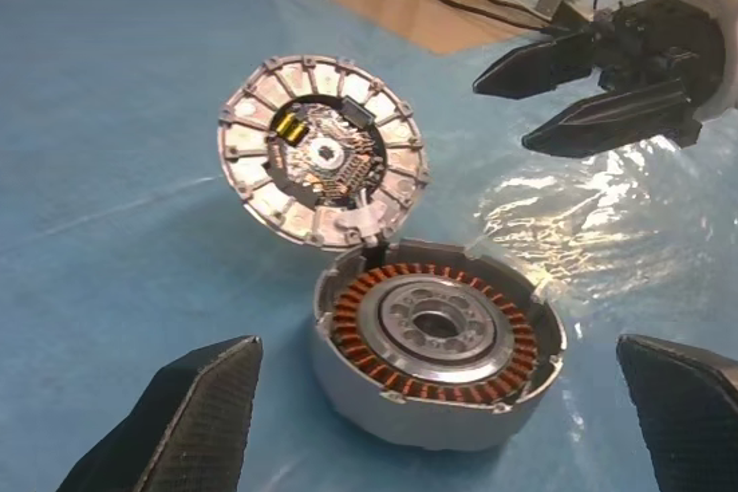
**how wide the lid @ x=320, y=146 is (centimeters)? Format: JSON**
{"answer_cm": 8.9}

**i need the depth for the lid @ x=320, y=146
Answer in centimeters. Format: JSON**
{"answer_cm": 23.1}

